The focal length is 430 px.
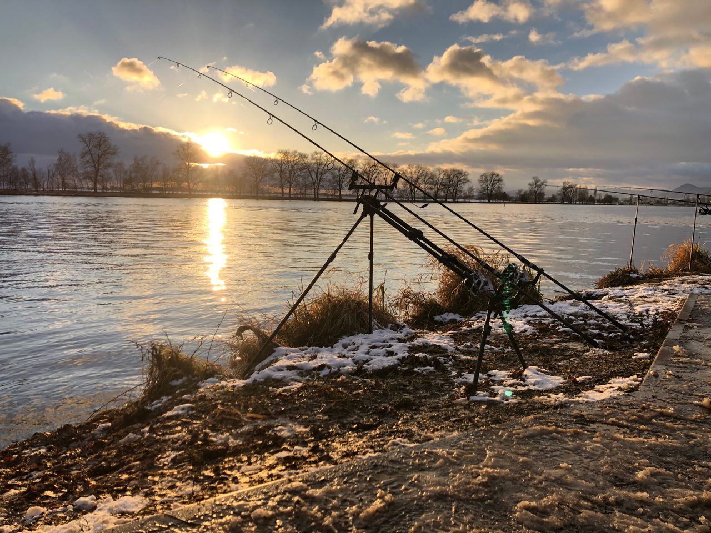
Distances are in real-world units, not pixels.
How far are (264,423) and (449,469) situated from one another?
190cm

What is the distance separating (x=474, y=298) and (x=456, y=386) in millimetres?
5248

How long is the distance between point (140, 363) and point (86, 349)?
4.60 feet

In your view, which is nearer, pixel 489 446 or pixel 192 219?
pixel 489 446

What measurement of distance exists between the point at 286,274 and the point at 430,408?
35.7ft

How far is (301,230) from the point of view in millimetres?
31719

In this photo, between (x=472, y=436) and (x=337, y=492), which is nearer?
(x=337, y=492)

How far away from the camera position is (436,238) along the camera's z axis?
28.2 m

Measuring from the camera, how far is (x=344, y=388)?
4832 mm

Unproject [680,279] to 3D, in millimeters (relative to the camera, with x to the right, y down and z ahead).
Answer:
(8169, 328, 10844)

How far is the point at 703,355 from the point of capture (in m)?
5.09

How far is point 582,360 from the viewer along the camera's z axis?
18.2 feet

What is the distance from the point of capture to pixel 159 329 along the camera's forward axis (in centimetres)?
867

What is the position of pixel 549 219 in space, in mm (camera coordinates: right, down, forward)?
(25197, -6092, 55938)

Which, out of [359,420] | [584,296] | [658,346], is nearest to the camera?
[359,420]

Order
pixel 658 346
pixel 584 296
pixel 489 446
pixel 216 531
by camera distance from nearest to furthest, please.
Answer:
pixel 216 531, pixel 489 446, pixel 658 346, pixel 584 296

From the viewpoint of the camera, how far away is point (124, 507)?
2885mm

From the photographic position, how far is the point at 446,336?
7.11 m

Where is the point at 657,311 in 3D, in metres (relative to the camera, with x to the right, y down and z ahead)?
(5.14, 0.77, 7.33)

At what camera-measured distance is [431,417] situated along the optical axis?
3943mm

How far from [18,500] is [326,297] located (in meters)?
4.81

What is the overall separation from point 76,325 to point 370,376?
692cm

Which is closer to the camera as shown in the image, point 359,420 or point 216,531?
point 216,531
